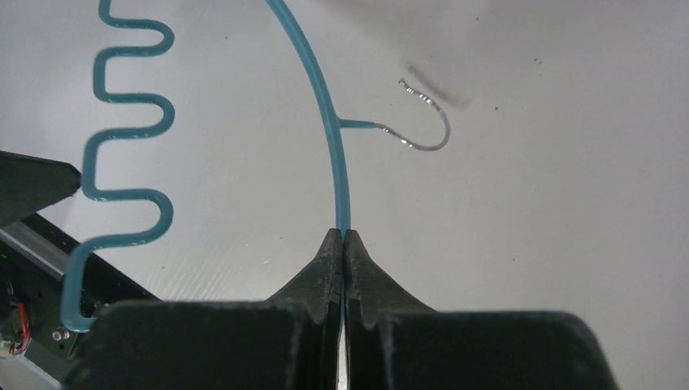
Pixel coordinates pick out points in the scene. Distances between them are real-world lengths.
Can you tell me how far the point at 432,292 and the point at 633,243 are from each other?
0.14 meters

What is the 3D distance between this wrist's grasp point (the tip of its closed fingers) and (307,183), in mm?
121

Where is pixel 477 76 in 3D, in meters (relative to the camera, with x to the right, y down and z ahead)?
(0.084, -0.077, 0.225)

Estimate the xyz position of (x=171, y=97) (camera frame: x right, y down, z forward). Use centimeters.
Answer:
(-13.6, -7.5, 27.0)

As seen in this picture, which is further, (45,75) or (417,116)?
(45,75)

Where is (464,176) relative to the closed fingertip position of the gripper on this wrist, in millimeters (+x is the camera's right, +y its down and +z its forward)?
(82, -30, 91)

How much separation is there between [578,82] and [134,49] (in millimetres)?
315

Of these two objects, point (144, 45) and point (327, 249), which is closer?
point (327, 249)

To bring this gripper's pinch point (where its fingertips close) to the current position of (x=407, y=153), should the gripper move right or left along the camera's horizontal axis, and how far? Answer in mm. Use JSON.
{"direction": "right", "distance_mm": 44}

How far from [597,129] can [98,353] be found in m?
0.27

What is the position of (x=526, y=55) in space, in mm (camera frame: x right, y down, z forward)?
(112, -87, 217)

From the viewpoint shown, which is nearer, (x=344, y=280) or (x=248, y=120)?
(x=344, y=280)

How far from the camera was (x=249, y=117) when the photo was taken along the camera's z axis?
0.26 metres

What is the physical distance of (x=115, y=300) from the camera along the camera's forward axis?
328 mm

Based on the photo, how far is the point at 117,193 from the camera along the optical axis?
11.82 inches

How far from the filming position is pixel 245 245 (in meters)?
0.29

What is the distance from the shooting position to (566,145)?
0.22m

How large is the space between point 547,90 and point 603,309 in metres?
0.16

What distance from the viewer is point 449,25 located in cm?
22.2

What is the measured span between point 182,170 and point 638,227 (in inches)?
13.04

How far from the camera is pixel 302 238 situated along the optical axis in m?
0.28

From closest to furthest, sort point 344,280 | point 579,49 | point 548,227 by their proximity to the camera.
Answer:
point 344,280
point 579,49
point 548,227

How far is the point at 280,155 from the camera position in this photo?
0.26 meters

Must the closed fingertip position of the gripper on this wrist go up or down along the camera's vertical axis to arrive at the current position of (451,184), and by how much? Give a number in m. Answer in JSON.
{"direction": "up", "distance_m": 0.024}

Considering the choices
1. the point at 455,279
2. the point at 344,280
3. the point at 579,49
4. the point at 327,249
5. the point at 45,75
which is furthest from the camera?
the point at 45,75

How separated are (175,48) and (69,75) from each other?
102 mm

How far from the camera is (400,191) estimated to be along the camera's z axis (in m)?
0.25
